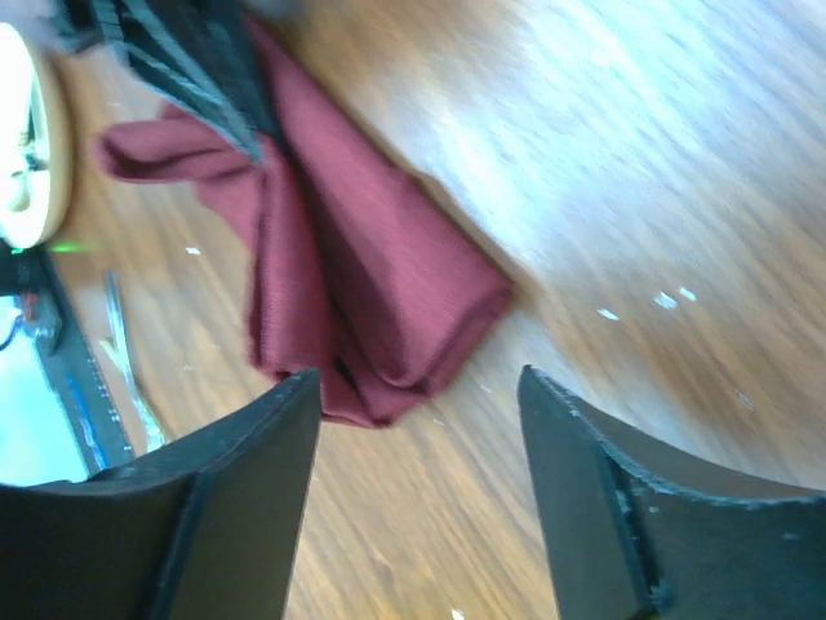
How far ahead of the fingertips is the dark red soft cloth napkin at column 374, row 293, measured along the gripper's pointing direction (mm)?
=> 72 mm.
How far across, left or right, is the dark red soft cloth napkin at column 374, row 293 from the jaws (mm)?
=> Left: 20 mm.
